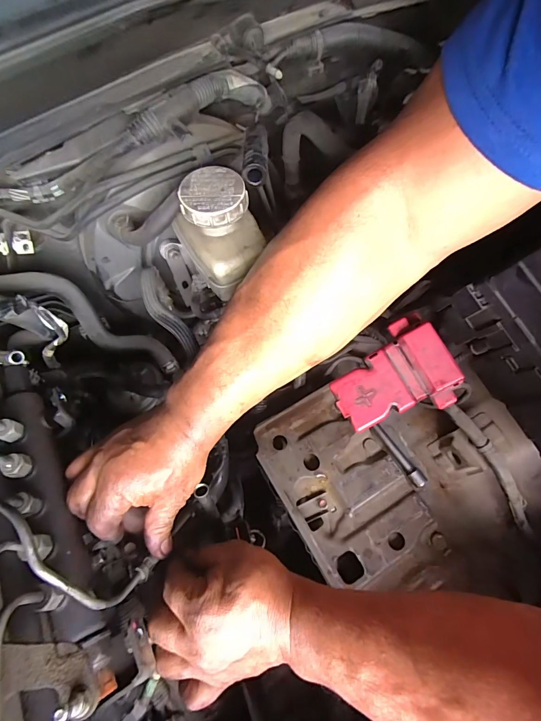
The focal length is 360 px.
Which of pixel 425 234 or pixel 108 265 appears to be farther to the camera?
pixel 108 265

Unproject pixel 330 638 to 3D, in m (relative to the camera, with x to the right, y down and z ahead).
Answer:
(0.041, 0.189, 0.244)

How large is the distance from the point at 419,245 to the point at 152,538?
0.310 m

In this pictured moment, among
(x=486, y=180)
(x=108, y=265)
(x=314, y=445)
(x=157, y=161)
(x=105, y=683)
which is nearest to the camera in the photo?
(x=486, y=180)

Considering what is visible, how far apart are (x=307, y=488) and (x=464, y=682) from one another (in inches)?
10.71

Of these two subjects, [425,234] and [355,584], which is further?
[355,584]

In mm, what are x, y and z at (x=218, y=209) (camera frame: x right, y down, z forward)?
(-41, -119, 284)

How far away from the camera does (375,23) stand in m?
0.387

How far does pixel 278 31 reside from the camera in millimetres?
355

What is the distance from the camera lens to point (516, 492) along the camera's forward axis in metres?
0.383

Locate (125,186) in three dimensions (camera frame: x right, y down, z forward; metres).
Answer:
(-0.135, -0.163, 0.337)

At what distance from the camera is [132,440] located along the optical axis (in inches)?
11.62

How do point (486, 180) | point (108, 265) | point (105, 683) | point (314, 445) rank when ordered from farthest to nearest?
1. point (314, 445)
2. point (108, 265)
3. point (105, 683)
4. point (486, 180)

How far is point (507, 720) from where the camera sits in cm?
18.0

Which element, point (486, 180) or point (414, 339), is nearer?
point (486, 180)

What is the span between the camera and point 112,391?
46.1cm

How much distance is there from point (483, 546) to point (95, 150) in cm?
59.3

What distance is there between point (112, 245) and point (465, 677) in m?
0.449

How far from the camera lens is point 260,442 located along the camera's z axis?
0.477 metres

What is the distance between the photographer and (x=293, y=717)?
0.380 metres

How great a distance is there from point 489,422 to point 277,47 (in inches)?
18.24

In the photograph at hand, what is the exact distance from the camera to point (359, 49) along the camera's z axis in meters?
0.397

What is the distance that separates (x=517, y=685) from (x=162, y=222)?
40.0cm
